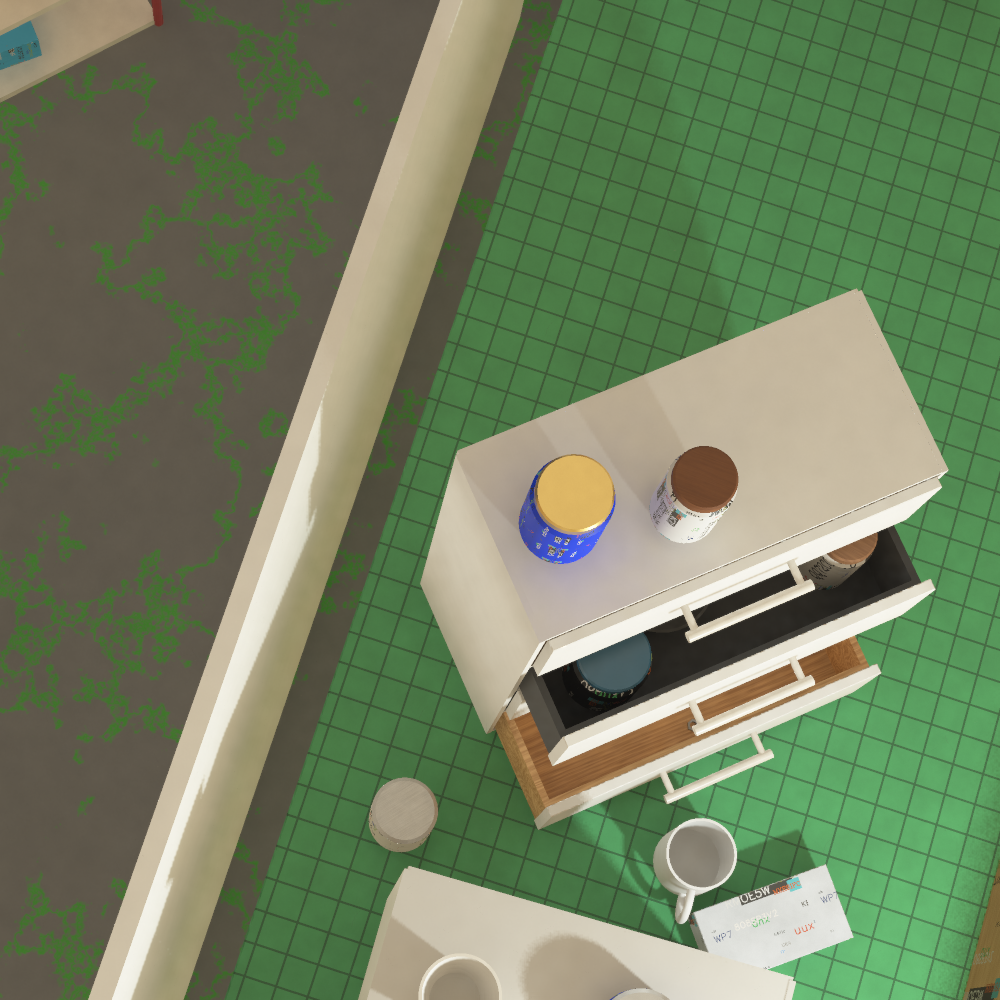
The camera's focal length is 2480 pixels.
The camera's distance to the can at (403,814) comes out to 2.76 m.
The Euclidean distance from the mug at (694,861) to the point at (859,316) measures 0.78 m.
The z-distance from the camera to the jar at (609,674) is 2.49 m.
The can at (403,814) lies at a distance from the jar at (609,674) of about 0.39 m.
From the camera's viewpoint, the closer of the point at (307,489) and the point at (909,543) is the point at (307,489).
In camera coordinates, the point at (413,811) has a depth of 2.77 m.
